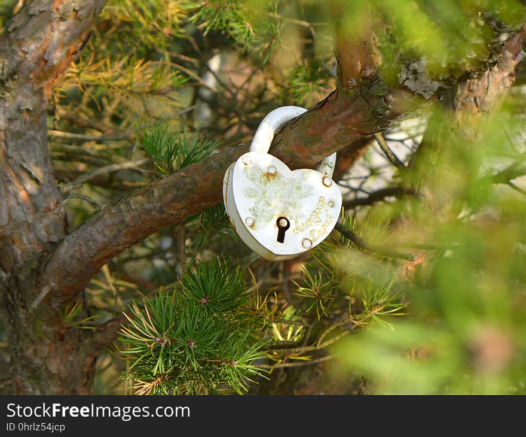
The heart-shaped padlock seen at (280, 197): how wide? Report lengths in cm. The real width of the heart-shaped padlock seen at (280, 197) is roughly 7.7 cm.
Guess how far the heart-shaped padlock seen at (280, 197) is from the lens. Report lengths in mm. From the viewpoint of this photo, the heart-shaped padlock seen at (280, 197) is 576 mm away.
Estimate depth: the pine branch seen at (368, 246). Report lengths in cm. Measured from the camera, the pine branch seen at (368, 246) is 67.0 cm away.
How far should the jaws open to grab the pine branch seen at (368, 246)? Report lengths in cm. The breadth of the pine branch seen at (368, 246) is about 0.5 cm.
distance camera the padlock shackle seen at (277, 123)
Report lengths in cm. The padlock shackle seen at (277, 123) is at a depth of 60.8 cm.
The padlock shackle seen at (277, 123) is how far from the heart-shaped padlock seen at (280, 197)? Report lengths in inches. Going straight from the heart-shaped padlock seen at (280, 197) to the padlock shackle seen at (277, 123) covers 2.5 in.
